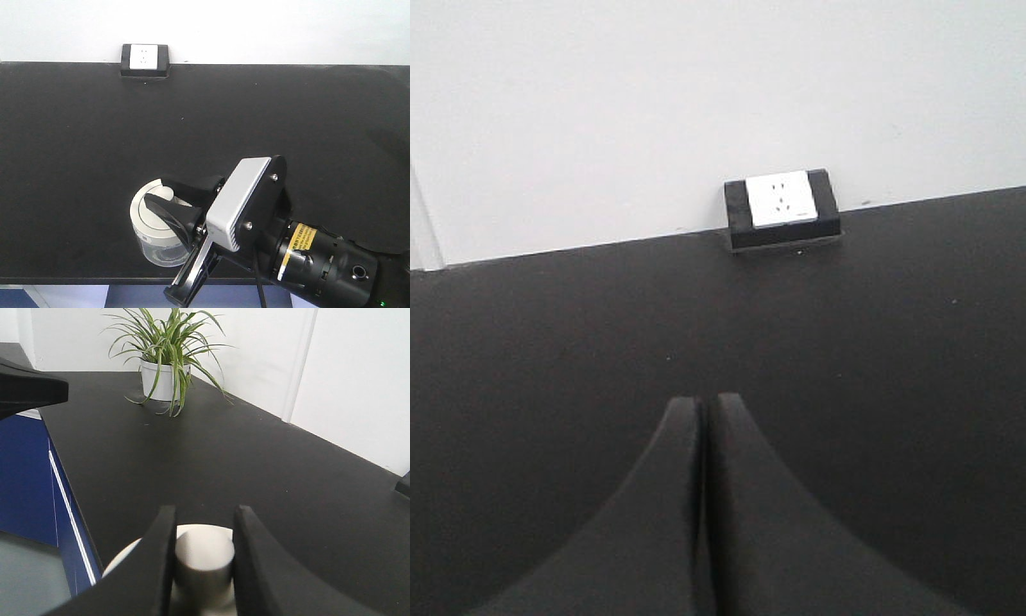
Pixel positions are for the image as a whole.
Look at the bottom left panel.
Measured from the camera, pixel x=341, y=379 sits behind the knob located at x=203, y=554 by 81.0 centimeters.
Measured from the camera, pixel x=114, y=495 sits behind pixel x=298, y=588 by 50.9 centimeters.
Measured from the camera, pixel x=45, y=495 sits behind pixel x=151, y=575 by 115.6 centimeters.
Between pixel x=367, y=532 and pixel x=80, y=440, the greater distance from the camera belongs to pixel x=80, y=440.
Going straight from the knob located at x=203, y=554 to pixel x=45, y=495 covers 129.1 centimeters.
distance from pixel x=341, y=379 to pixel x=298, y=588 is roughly 95.3 centimeters
